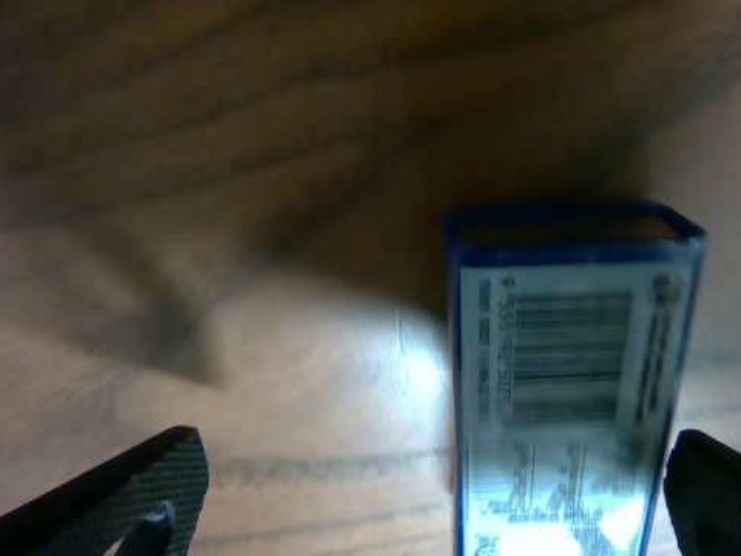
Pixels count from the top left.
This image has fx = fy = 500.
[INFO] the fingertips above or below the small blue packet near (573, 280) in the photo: below
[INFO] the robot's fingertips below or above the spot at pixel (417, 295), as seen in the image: below
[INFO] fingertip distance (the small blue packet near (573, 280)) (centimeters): 4.6
